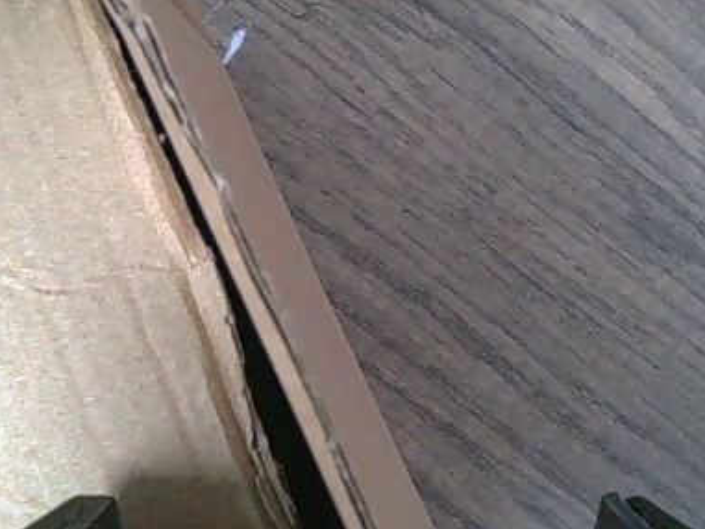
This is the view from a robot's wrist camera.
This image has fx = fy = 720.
distance from camera to the point at column 241, row 28? [cm]
Answer:
19.9
How far is the point at column 63, row 405 from where the picture was taken? [cm]
Answer:
9.5
Work out how far the point at column 565, row 78 is from the camera's viewpoint. [cm]
Answer:
20.0
What's the camera's distance to the point at column 141, row 139? [cm]
Answer:
9.8
Could you figure out which of the point at column 635, row 272 and the point at column 110, row 265 is farther away?
Answer:
point at column 635, row 272
what is distance of the point at column 143, row 441 to the camera
[cm]
Answer:
9.4
